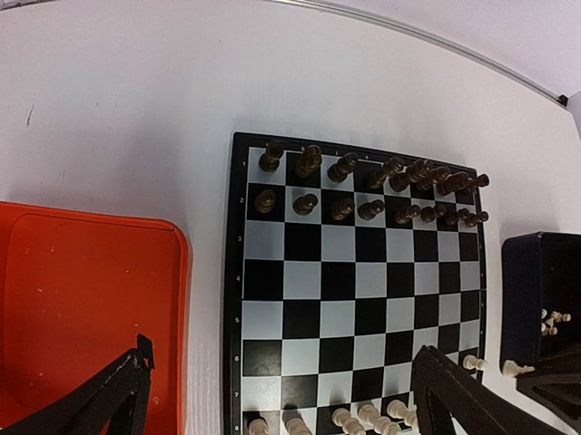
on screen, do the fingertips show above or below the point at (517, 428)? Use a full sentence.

The fingertips appear above the point at (517, 428) in the image.

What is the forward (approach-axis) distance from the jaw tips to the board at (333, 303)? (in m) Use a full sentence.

The forward distance from the fingertips along the gripper's axis to the board at (333, 303) is 0.131 meters.

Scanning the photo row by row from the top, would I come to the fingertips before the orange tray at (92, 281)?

No.

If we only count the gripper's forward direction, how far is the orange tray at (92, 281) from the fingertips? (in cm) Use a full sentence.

Along the gripper's pointing direction, the orange tray at (92, 281) lies ahead of the fingertips by 11.5 centimeters.

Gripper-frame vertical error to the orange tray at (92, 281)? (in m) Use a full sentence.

The up/down move of the end effector in its own frame that lines it up with the orange tray at (92, 281) is 0.061 meters down.

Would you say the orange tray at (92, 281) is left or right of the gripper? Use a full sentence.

The side of the gripper that the orange tray at (92, 281) is on is the left.

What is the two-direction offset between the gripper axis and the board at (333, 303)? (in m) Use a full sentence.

To center the board at (333, 303) on the tool axis, the gripper moves 0.043 meters right and 0.088 meters down.

